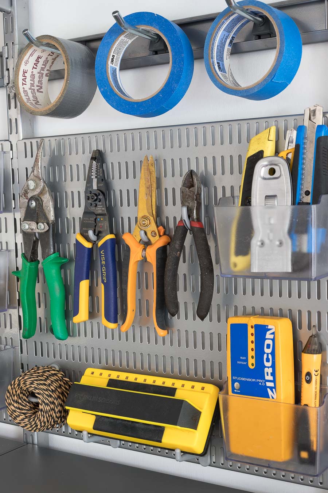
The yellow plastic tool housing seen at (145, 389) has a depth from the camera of 0.970 m.
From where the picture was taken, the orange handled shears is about 0.955 m away.
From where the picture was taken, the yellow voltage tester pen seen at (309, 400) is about 0.863 m away.
